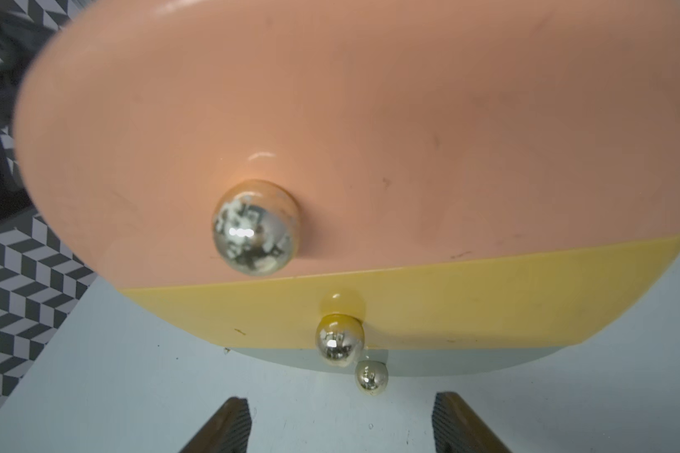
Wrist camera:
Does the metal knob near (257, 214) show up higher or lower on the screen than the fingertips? higher
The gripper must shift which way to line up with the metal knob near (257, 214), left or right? left
